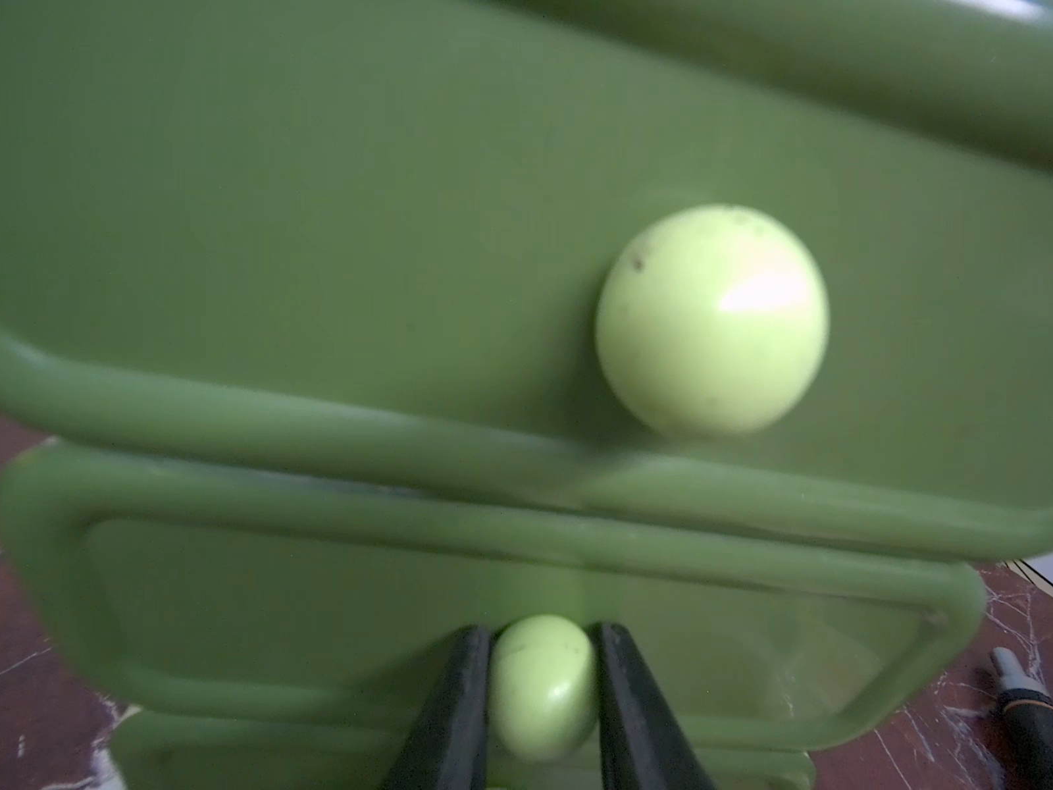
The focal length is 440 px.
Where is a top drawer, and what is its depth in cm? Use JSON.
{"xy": [268, 232], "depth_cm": 5.7}
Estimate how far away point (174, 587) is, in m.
0.082
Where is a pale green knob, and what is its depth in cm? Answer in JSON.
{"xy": [711, 319], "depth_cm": 5.0}
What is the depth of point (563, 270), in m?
0.060
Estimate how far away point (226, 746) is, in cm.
10.3
